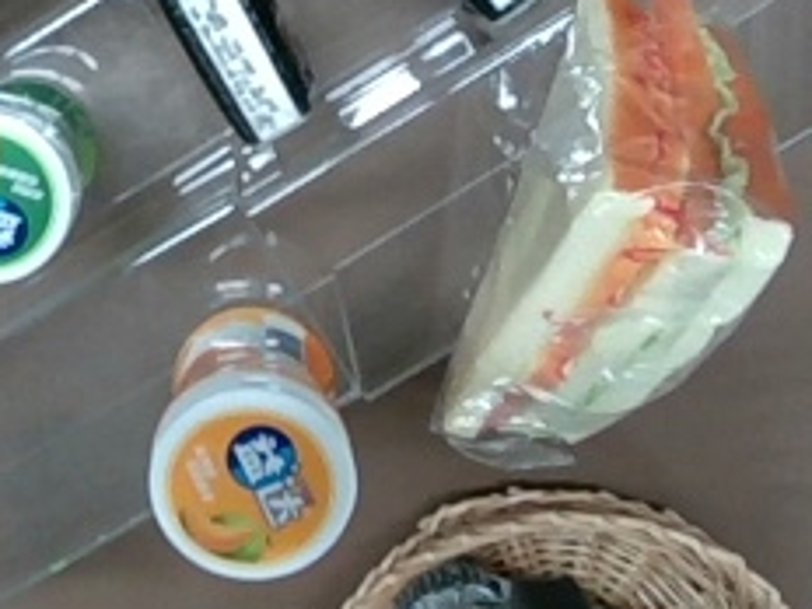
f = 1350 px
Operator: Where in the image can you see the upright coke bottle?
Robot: no upright coke bottle in view
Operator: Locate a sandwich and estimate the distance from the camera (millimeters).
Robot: (x=617, y=225), 325 millimetres
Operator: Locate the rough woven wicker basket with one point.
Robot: (x=477, y=586)
